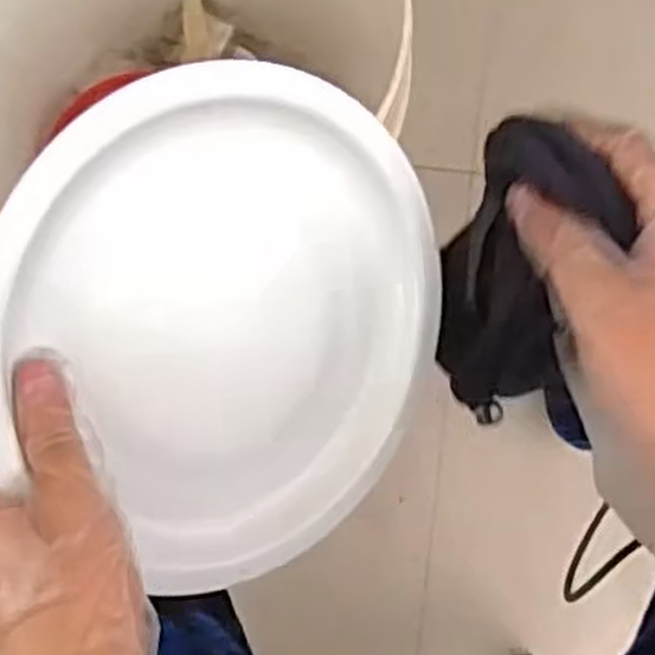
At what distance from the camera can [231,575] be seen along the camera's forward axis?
332 mm

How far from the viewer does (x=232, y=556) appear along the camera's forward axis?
0.333 m

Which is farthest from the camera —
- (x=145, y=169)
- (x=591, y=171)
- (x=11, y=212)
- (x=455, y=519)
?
(x=455, y=519)

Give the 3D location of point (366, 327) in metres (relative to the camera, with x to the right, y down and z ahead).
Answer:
(0.015, 0.000, 0.347)

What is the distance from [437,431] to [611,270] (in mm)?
617

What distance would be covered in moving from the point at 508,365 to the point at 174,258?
0.434 feet

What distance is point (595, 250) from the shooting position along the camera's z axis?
0.303m

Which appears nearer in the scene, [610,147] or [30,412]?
[30,412]

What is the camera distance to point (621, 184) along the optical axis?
1.030ft

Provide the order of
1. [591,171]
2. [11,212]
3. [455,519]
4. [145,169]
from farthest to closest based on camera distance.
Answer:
[455,519] → [591,171] → [145,169] → [11,212]

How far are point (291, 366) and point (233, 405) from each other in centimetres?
2.6

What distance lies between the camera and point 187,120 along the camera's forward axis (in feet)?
0.937

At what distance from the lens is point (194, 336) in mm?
315

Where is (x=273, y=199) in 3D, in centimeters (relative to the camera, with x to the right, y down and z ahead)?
(-1.8, -4.3, 31.5)

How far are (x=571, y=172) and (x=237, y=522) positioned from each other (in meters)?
0.169

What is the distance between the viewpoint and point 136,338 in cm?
30.0

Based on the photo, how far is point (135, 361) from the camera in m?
0.301

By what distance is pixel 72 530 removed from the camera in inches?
10.02

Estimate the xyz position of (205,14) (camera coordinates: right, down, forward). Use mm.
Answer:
(-111, -283, 851)

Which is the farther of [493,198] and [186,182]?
[493,198]

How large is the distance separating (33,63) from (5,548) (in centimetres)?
60.5

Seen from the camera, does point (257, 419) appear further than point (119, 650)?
Yes

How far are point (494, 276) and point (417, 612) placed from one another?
629 mm
